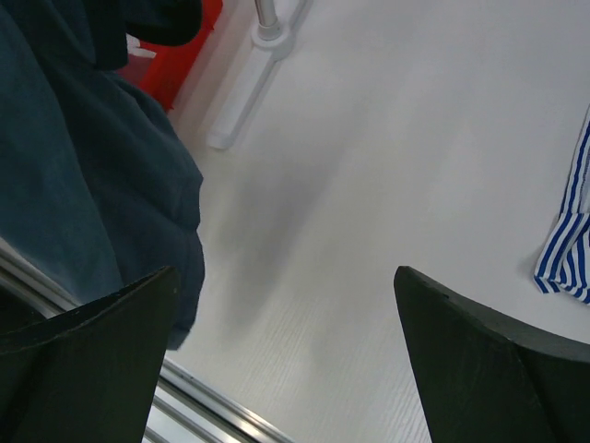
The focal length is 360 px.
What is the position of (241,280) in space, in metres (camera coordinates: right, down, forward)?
(-0.063, 0.065, 0.422)

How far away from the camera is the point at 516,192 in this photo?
41.1cm

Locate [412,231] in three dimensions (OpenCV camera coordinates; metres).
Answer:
(0.135, 0.008, 0.413)

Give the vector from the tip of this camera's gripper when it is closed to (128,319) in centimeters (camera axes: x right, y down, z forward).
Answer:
(-4.4, 0.7, -4.6)

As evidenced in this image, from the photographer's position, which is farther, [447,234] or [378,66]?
[378,66]

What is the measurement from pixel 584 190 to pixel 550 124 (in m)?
0.090

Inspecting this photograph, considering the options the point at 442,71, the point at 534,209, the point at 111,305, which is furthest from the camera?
the point at 442,71

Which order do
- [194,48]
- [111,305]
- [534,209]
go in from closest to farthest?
[111,305], [534,209], [194,48]

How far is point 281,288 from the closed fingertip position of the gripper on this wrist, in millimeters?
269

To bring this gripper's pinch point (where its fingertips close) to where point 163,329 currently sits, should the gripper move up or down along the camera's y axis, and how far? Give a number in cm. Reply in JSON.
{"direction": "down", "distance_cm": 1.8}

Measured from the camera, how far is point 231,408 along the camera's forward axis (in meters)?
0.380

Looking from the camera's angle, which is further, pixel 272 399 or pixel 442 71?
pixel 442 71

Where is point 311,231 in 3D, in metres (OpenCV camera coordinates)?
(0.019, 0.008, 0.429)

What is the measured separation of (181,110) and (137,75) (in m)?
0.073

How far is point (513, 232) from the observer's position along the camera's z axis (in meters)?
0.398

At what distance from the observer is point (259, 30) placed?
49.1cm

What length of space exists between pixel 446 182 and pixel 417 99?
12.1 centimetres

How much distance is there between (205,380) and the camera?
392 mm

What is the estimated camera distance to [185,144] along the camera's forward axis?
0.492 m

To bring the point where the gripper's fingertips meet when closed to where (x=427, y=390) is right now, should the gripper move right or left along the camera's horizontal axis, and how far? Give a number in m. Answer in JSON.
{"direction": "right", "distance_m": 0.046}

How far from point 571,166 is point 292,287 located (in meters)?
0.350

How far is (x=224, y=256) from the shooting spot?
0.434 metres

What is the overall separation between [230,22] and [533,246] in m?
0.516

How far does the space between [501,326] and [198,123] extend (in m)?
0.480

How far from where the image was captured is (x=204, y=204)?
18.07 inches

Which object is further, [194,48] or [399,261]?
[194,48]

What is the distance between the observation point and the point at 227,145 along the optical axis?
1.546 ft
